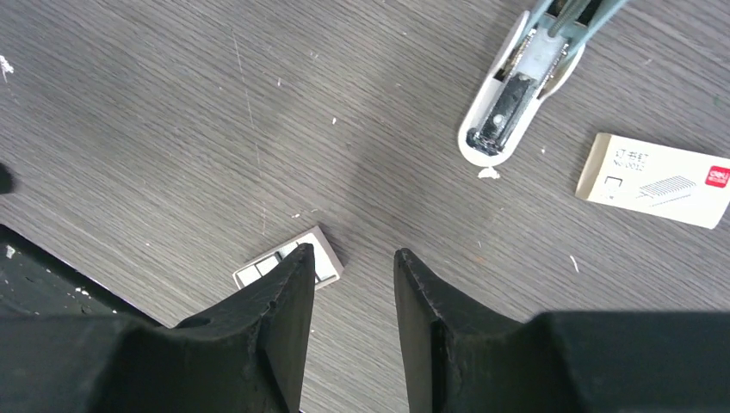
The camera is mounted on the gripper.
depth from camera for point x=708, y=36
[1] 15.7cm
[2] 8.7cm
1

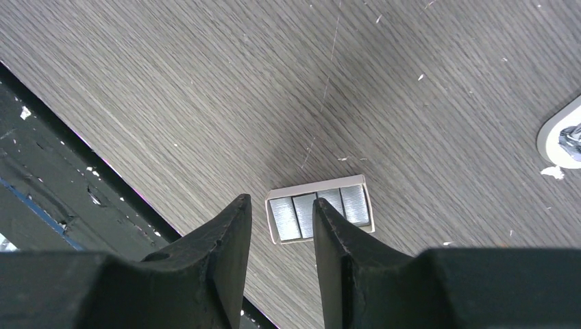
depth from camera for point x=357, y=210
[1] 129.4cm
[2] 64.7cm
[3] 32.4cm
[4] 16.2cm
4

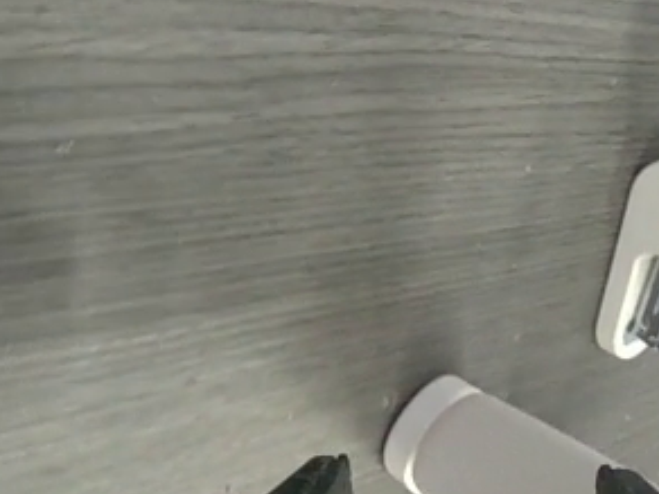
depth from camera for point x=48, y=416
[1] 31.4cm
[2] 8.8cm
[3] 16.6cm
3

